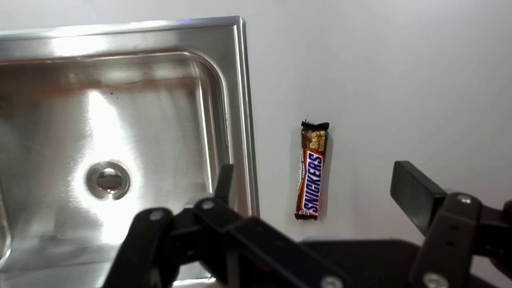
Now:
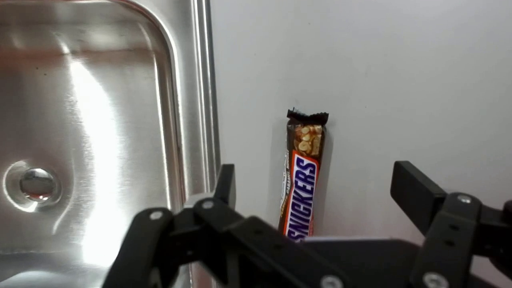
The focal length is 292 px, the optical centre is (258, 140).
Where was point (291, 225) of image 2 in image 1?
[306, 199]
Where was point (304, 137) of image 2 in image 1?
[313, 139]
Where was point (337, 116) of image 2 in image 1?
[335, 123]
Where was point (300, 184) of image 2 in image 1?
[311, 170]
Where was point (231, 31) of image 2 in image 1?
[262, 69]
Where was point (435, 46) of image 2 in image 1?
[400, 73]
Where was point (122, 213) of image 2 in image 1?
[173, 201]
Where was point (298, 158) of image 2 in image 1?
[310, 153]
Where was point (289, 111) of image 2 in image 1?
[303, 122]
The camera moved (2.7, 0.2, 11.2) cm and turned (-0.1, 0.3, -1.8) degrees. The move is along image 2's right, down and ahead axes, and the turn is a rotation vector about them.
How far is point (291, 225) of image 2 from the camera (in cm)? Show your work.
In image 1: (306, 199)
Lens distortion: small
With the camera's turn undone = (306, 199) rotated by (0.1, -0.3, 1.8) degrees = (303, 200)
Shift in y = 200 − 225 = -25 px
Pixels from centre = 200 − 140 = 60 px
Depth = (focal length × move down − pixels from centre × move ahead) / shift = (292 × 0.2 − 60 × 11.2) / (-25) = (58.4 − 672) / (-25) = -613.6 / (-25) = 24.5 cm
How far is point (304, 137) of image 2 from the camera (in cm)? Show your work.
In image 1: (313, 139)
Lens distortion: small
With the camera's turn undone = (313, 139) rotated by (0.1, -0.3, 1.8) degrees = (311, 140)
Shift in x = 311 − 304 = 7 px, too small to triangulate
Depth ≈ 23.0 cm
